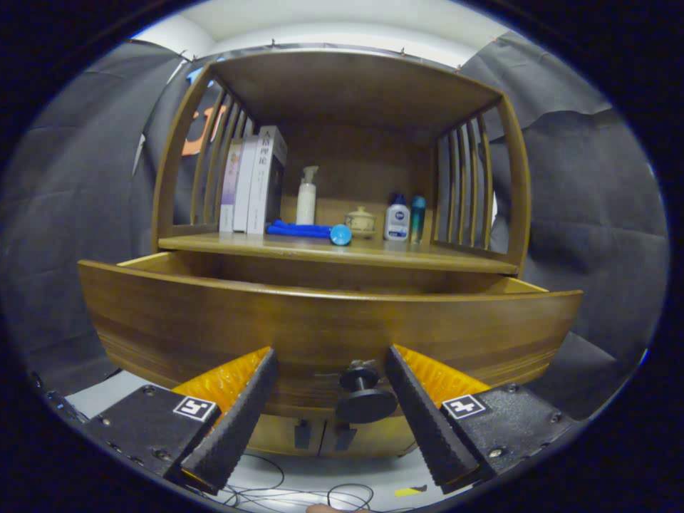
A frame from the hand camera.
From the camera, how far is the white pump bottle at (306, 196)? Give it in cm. 53.7 centimetres or so.
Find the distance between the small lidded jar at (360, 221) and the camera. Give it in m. The small lidded jar at (360, 221) sits about 0.529 metres away.
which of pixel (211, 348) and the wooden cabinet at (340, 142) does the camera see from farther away I think the wooden cabinet at (340, 142).
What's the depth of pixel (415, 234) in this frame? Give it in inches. Roughly 23.9 inches from the viewpoint.
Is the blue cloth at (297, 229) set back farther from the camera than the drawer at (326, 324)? Yes.
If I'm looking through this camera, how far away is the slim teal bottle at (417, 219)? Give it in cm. Somewhere near 60.0 centimetres.
